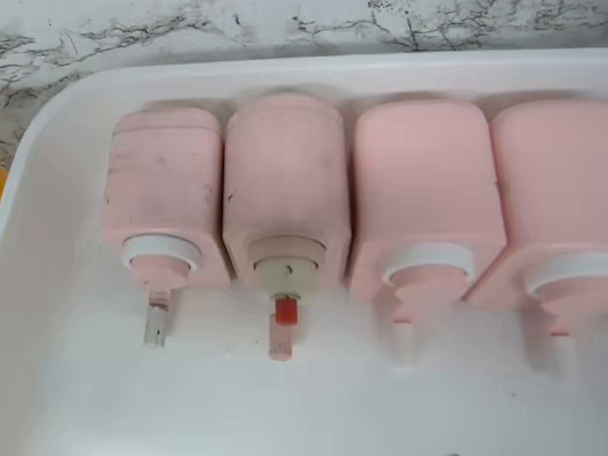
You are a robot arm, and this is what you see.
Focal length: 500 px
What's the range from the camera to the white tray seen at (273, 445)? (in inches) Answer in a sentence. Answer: The camera is separated from the white tray seen at (273, 445) by 9.8 in.
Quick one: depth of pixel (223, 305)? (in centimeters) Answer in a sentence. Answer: From where the picture was taken, pixel (223, 305) is about 27.7 cm away.
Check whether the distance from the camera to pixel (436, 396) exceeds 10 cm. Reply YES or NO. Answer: YES
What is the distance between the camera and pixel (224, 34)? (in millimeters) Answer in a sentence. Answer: Along the camera's viewing axis, pixel (224, 34) is 366 mm out.
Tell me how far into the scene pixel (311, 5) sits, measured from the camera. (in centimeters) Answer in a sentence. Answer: Pixel (311, 5) appears at a camera distance of 37.4 cm.
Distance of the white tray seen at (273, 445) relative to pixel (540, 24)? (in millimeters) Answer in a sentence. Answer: Measured in 3D, the distance from pixel (540, 24) to the white tray seen at (273, 445) is 295 mm.
